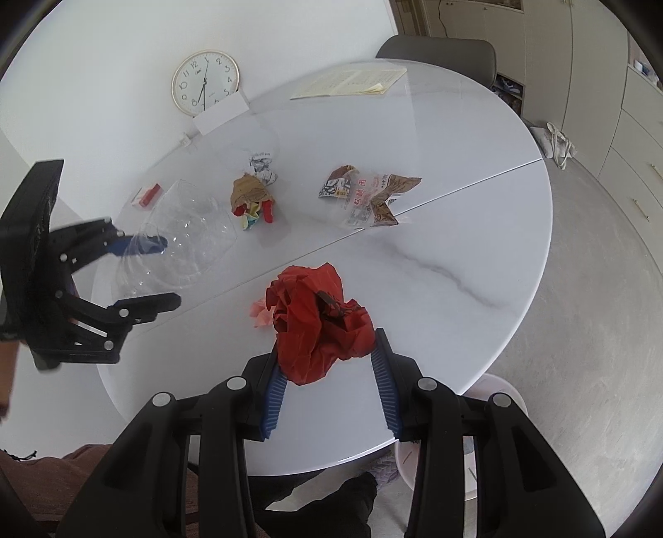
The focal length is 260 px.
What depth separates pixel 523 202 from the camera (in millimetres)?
263

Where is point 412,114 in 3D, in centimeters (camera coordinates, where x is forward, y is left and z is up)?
(42.2, -16.5, 31.7)

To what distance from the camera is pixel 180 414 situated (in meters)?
0.061

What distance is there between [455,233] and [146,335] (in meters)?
0.510

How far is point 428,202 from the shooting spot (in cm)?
30.9

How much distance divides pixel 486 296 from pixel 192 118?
105.1 centimetres

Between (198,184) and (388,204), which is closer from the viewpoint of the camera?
(388,204)

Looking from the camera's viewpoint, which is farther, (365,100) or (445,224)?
(365,100)

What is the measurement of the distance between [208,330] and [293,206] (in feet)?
0.725

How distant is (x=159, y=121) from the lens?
26.90 inches

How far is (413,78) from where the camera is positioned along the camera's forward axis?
0.519m

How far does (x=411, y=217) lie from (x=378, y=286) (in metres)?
0.102

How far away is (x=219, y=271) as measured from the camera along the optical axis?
1.197ft

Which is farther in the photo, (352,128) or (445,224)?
(352,128)

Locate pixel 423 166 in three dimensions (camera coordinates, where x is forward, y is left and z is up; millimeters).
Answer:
(342, -139, 159)

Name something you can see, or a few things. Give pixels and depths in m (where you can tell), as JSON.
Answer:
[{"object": "crumpled red wrapper", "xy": [318, 319], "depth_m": 0.092}, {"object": "clock", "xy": [205, 82], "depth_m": 0.616}, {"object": "booklet", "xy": [348, 82], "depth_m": 0.591}, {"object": "pale bin", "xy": [486, 387], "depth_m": 0.404}, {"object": "small pink scrap", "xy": [261, 312]}, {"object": "white round table", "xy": [456, 248], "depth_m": 0.266}]

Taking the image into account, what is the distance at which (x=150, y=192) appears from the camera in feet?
2.038

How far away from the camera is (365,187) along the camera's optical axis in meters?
0.313
